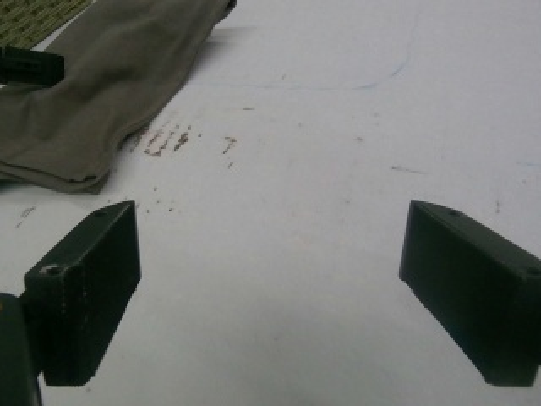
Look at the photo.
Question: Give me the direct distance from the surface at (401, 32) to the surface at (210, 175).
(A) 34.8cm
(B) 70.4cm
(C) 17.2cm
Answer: (C)

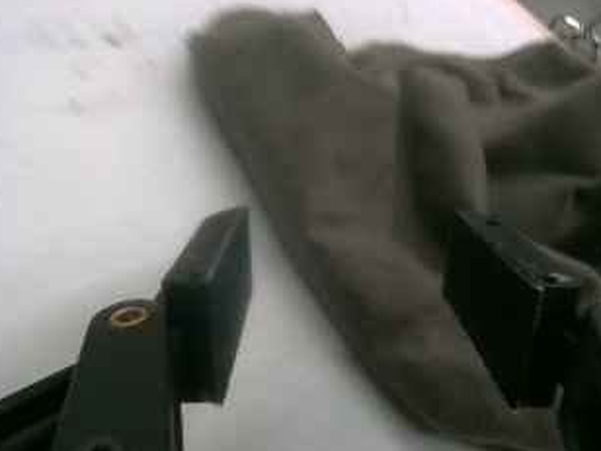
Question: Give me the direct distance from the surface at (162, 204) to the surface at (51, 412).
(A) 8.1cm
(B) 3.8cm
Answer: (A)

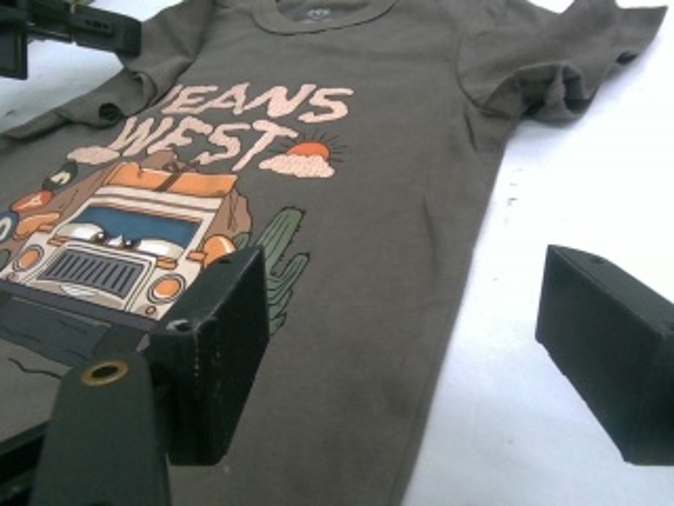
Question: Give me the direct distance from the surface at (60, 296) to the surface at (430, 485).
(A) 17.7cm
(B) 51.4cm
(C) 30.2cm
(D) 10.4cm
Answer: (A)

